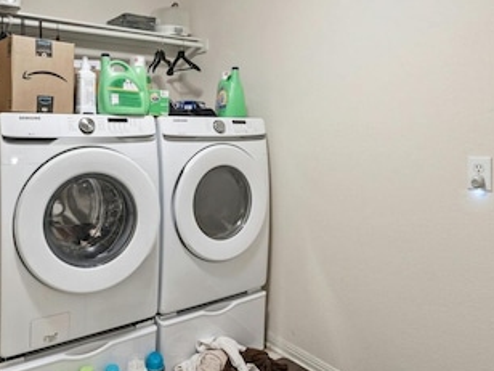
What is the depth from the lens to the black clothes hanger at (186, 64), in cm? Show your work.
Edges: (166, 70), (201, 70)
Actual size across the view: about 23.9 cm
Size in the image = 201 - 166 = 35 px
Focal length: about 400 px
Distance from the camera = focal length * actual size / size in the image = 400 * 23.9 / 35 = 273.1 cm
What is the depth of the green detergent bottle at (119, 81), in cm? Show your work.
Edges: (122, 59), (122, 115)
Actual size across the view: about 25.8 cm
Size in the image = 115 - 59 = 56 px
Distance from the camera = focal length * actual size / size in the image = 400 * 25.8 / 56 = 184.3 cm
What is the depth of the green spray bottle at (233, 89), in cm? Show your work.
Edges: (232, 66), (237, 118)
Actual size across the view: about 29.0 cm
Size in the image = sqrt((237 - 232)^2 + (118 - 66)^2) = 52 px
Distance from the camera = focal length * actual size / size in the image = 400 * 29.0 / 52 = 223.1 cm
